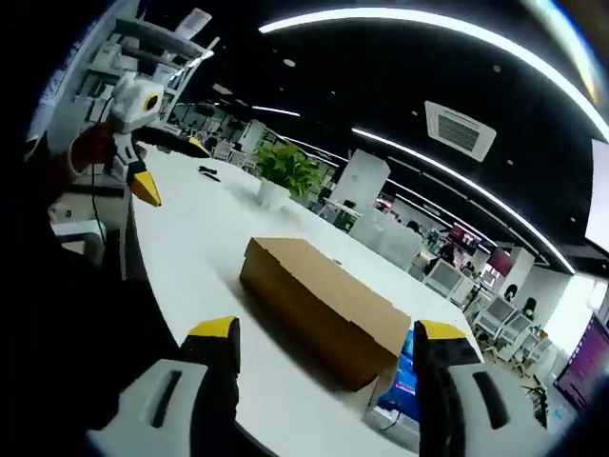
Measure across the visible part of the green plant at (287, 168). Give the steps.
Actual span ≈ 18.6 cm
Edge pixels: (278, 185), (298, 150)
Apparent span = √((298 − 278)² + (185 − 150)²) = 40 px
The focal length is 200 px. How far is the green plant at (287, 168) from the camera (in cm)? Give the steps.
Distance = focal length × actual span ÷ apparent span = 200 × 18.6 ÷ 40 = 93.0 cm
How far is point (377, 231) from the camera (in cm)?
133.1
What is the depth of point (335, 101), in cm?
331.9
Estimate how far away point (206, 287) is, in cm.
28.7
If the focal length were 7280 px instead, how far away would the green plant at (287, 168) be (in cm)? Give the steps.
Distance = focal length × actual span ÷ apparent span = 7280 × 18.6 ÷ 40 = 3385.2 cm
